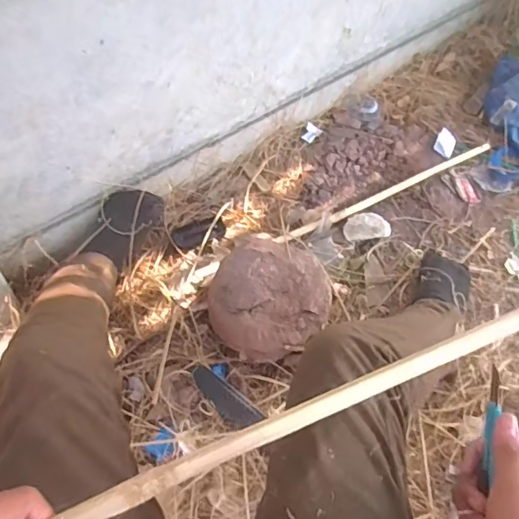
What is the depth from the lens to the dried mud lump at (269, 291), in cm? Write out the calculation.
Edge pixels: (264, 236), (264, 362)
Physical size across the line of sight: about 23.1 cm
Apparent size = 362 - 236 = 126 px
Focal length: about 500 px
Distance from the camera = focal length * physical size / apparent size = 500 * 23.1 / 126 = 91.7 cm
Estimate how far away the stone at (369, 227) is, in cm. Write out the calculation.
Edge pixels: (342, 232), (390, 225)
Physical size across the line of sight: about 10.5 cm
Apparent size = sqrt((390 - 342)^2 + (232 - 225)^2) = 49 px
Distance from the camera = focal length * physical size / apparent size = 500 * 10.5 / 49 = 107.1 cm
